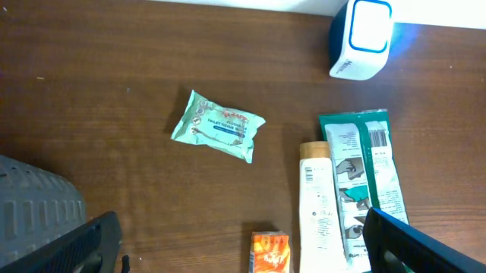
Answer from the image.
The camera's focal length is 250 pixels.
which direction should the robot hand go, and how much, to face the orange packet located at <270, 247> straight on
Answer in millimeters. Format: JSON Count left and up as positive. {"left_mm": -39, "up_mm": -232}
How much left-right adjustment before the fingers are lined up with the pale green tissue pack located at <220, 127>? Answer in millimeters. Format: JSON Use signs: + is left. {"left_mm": 35}
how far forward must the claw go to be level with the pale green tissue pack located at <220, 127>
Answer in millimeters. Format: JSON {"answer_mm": 266}
